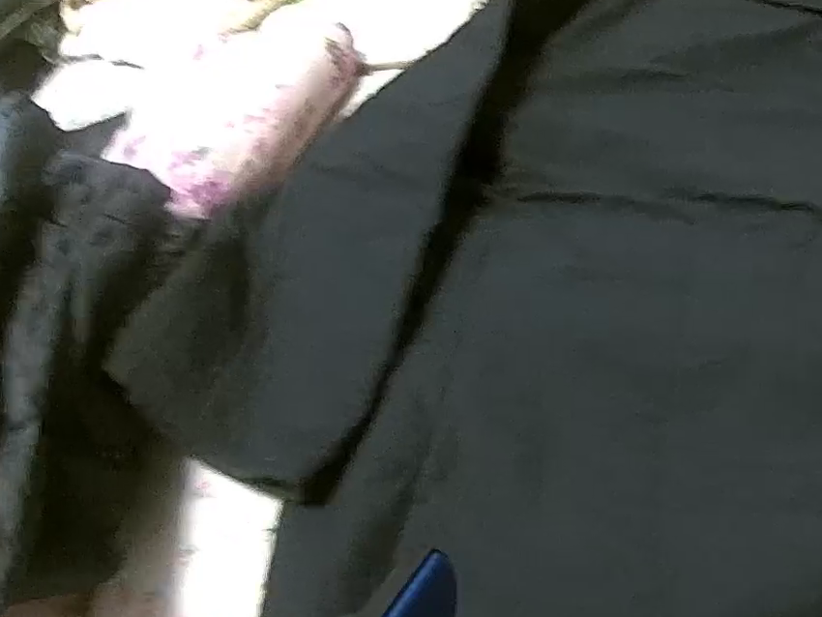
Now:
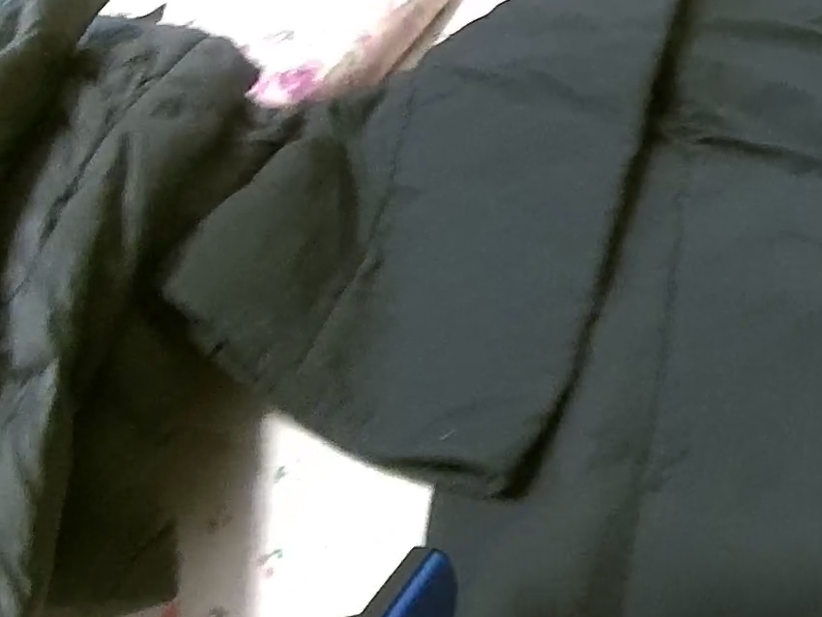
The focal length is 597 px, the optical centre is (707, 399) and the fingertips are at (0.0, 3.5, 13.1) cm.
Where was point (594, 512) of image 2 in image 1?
[366, 518]
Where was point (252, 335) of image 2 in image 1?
[160, 397]
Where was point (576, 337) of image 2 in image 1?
[373, 382]
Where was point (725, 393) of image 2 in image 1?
[488, 420]
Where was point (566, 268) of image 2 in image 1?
[373, 327]
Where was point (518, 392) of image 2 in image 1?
[320, 425]
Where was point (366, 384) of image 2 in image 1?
[240, 424]
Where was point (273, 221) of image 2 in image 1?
[173, 314]
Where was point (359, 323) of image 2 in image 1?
[242, 380]
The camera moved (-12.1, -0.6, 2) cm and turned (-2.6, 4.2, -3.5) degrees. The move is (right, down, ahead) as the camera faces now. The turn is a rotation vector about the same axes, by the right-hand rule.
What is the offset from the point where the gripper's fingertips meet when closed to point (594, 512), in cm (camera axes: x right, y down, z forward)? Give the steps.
Same point in image 1: (366, 518)
Lens distortion: too large to triangulate
Depth ≈ 19.2 cm
Right of the camera = (x - centre x) · depth / focal length = (594 - 707) · 19.2 / 597 = -3.6 cm
Down from the camera = (y - centre y) · depth / focal length = (512 - 399) · 19.2 / 597 = 3.6 cm
Offset = (right, down, depth) - fingertips = (-3.6, 3.6, 19.2) - (0.0, 3.5, 13.1) = (-3.6, 0.1, 6.1) cm
Would the fingertips close on that exact spot? no
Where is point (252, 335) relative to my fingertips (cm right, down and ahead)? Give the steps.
Same point in image 1: (160, 397)
Lens distortion: too large to triangulate
Depth ≈ 15.4 cm
Right of the camera ≈ -15.0 cm
Down from the camera ≈ -2.1 cm
Offset = (right, down, depth) - fingertips = (-15.0, -2.1, 15.4) - (0.0, 3.5, 13.1) = (-15.0, -5.6, 2.3) cm
Would the fingertips close on that exact spot? no
